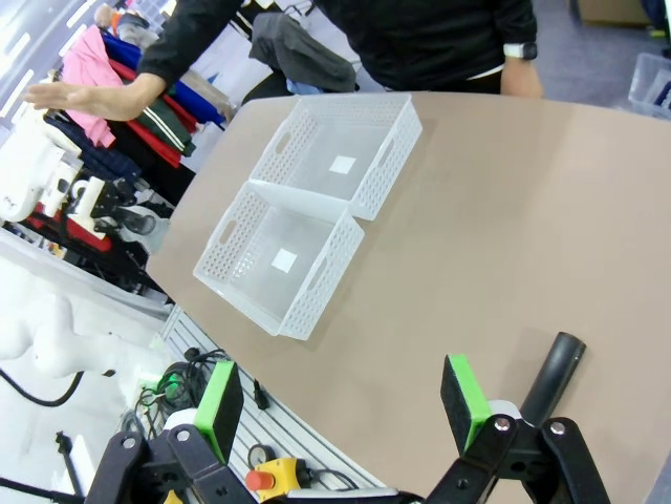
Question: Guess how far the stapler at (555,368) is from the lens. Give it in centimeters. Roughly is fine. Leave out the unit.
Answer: 32

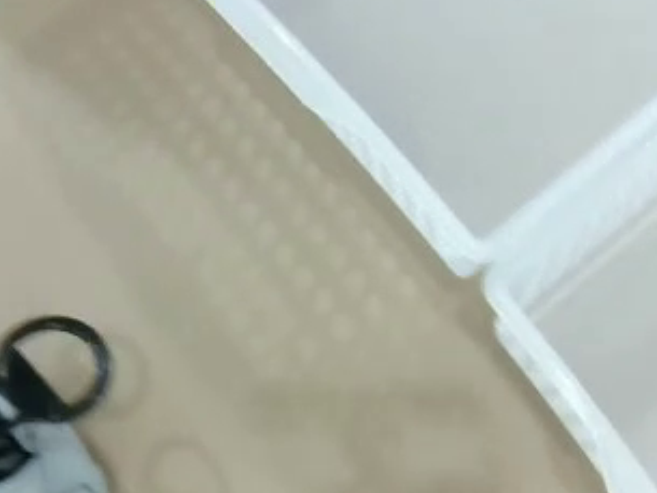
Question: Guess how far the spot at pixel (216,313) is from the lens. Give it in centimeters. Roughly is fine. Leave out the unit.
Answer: 31

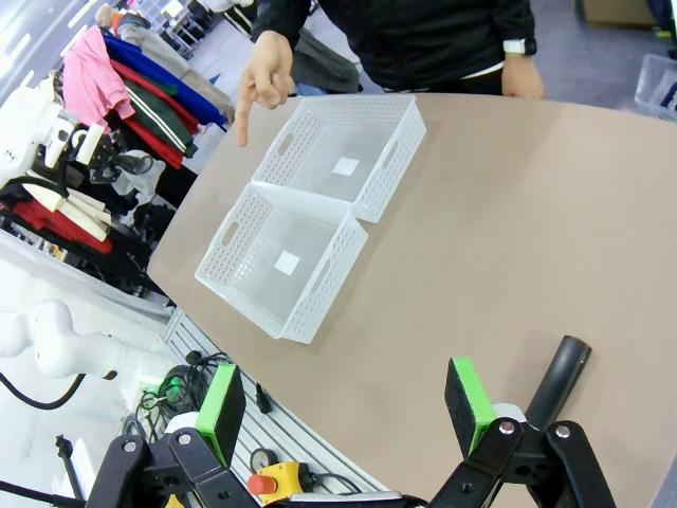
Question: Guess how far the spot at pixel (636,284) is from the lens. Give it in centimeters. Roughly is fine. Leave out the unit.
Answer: 34

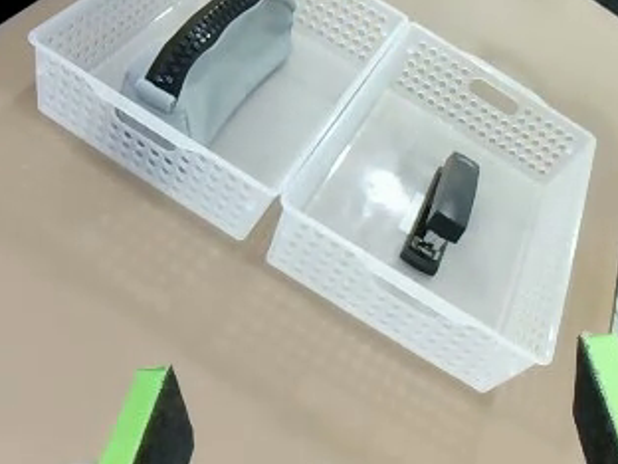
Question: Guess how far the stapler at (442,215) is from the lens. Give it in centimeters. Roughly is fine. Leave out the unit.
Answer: 56

